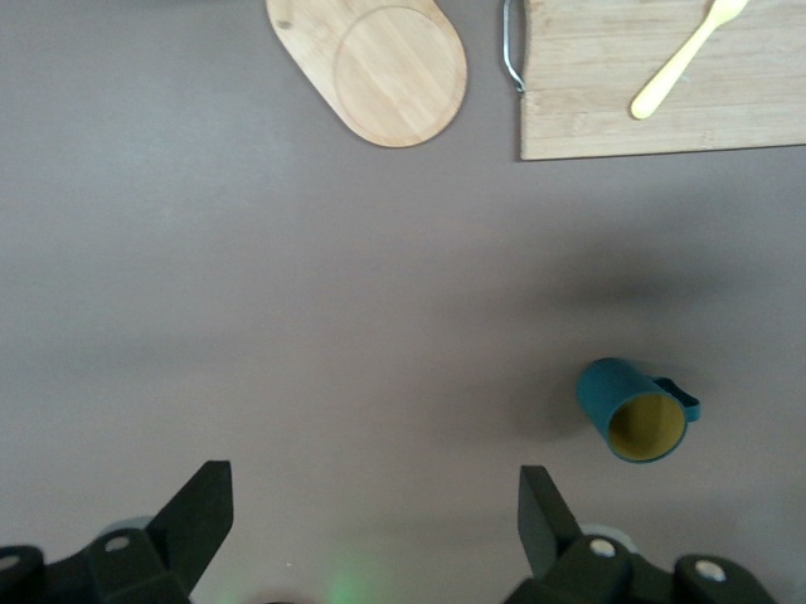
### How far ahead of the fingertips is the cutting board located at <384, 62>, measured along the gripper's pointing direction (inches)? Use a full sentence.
The along-axis distance from the fingertips to the cutting board located at <384, 62> works out to 13.1 inches.

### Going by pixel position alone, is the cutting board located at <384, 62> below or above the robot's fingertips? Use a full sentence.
The cutting board located at <384, 62> appears above the robot's fingertips in the photo.

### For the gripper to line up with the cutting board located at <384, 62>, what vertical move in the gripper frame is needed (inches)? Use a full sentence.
For the arm to point straight at the cutting board located at <384, 62>, its up/down shift in the gripper's own frame is 10.7 inches up.

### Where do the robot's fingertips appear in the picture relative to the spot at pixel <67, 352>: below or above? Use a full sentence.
The robot's fingertips appear below the spot at pixel <67, 352> in the picture.

